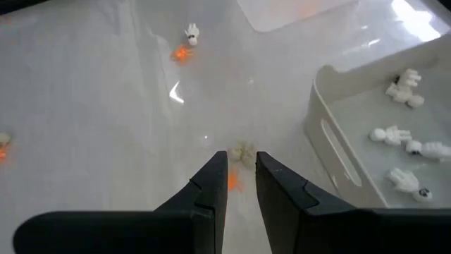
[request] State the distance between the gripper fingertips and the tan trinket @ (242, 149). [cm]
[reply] 13.9 cm
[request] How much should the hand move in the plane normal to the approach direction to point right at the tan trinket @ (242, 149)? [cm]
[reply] right: 0.9 cm, then down: 5.6 cm
